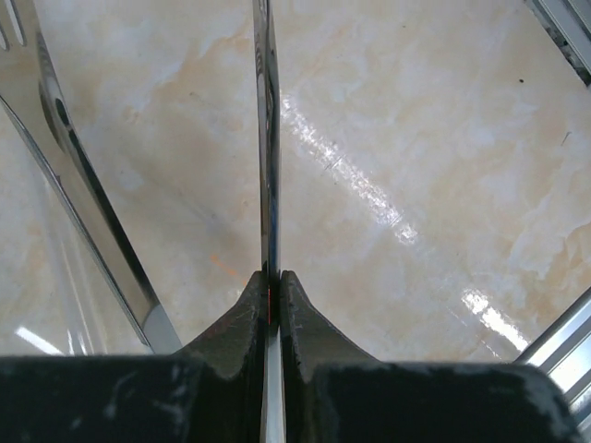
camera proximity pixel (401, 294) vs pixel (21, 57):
pixel (21, 57)
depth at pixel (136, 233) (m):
0.201
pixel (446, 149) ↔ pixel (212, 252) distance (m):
0.138
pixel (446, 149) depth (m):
0.219
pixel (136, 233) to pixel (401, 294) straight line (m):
0.150
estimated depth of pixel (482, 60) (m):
0.213
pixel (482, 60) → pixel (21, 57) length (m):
0.227
